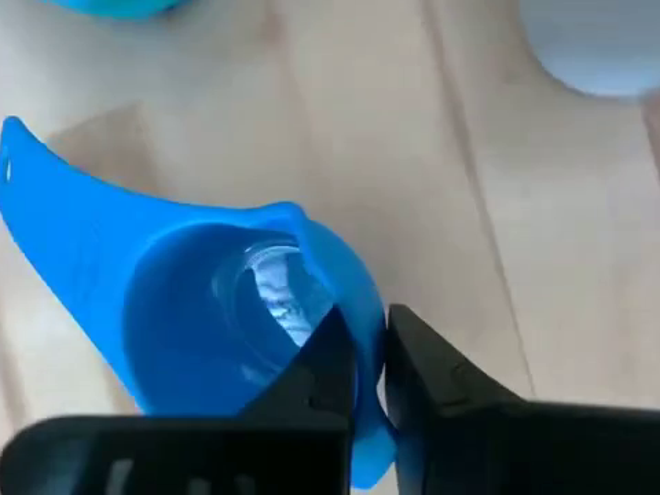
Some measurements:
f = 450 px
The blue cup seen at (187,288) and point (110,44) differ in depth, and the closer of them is the blue cup seen at (187,288).
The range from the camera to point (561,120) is 12 centimeters.
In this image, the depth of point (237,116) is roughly 14 centimeters.
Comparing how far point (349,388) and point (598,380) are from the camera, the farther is point (598,380).
